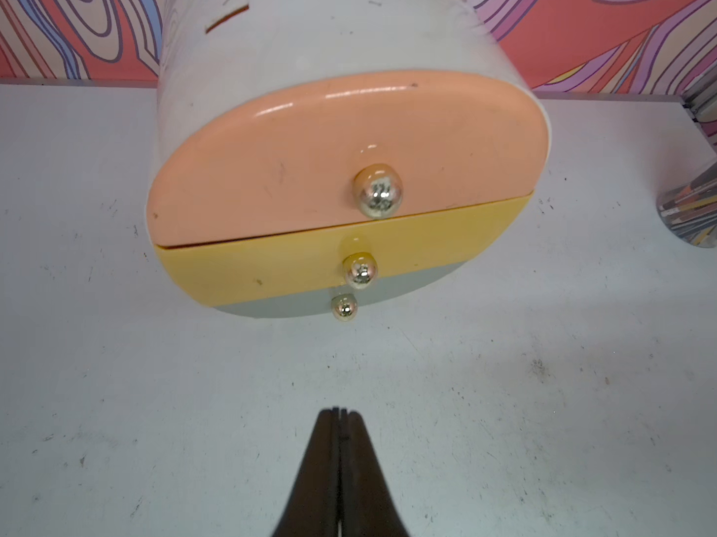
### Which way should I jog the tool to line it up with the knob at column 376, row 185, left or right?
right

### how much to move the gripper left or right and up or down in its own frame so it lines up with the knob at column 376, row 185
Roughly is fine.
2 centimeters right and 5 centimeters up

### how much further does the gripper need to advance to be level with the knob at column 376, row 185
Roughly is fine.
roughly 7 centimeters

